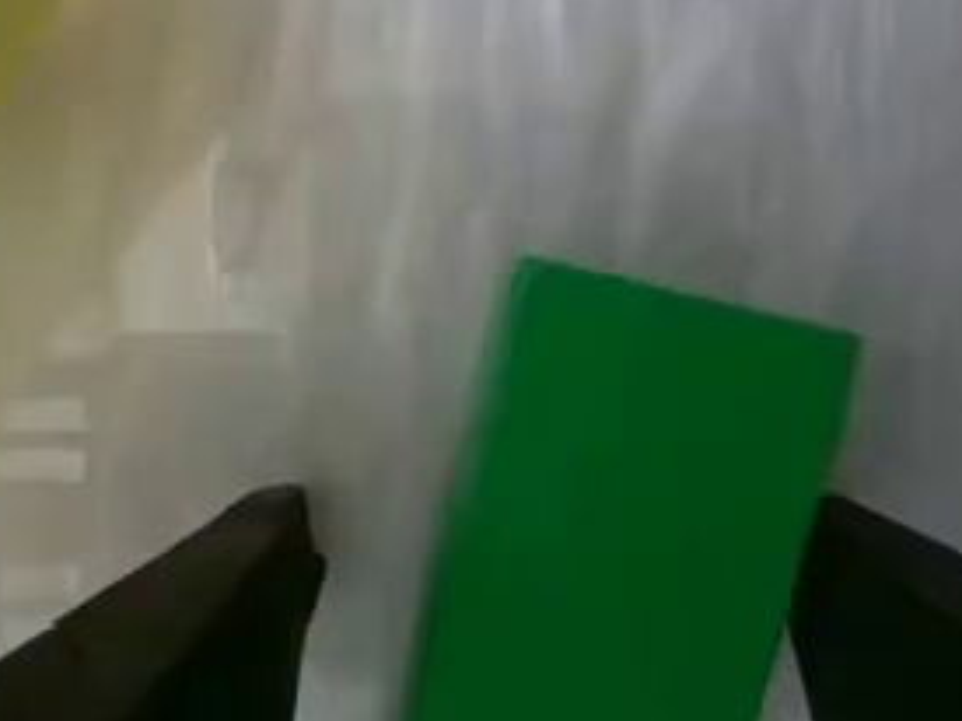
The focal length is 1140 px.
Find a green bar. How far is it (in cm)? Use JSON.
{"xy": [627, 603], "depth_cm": 9.6}
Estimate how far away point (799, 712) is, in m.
0.112
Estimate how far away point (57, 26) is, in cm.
10.1
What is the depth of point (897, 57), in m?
0.104
